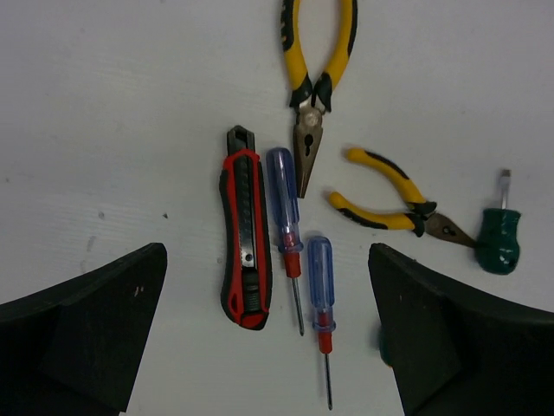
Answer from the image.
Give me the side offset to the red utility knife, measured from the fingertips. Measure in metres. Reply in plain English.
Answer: Best guess: 0.020 meters left.
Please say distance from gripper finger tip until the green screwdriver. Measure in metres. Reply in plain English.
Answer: About 0.250 meters.
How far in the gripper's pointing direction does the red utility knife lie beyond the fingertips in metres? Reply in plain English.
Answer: About 0.062 meters.
